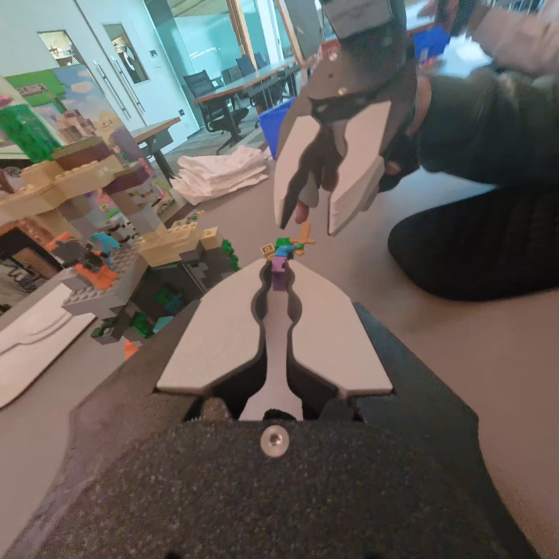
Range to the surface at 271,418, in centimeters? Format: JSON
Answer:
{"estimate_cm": 17.1}
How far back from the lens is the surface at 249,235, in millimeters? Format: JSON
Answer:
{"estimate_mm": 372}
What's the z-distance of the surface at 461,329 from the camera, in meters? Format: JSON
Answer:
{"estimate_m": 0.184}
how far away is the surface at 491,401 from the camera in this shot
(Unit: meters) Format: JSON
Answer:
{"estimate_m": 0.149}
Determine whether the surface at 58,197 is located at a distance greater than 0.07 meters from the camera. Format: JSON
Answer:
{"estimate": true}
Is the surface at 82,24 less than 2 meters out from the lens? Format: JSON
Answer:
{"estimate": false}
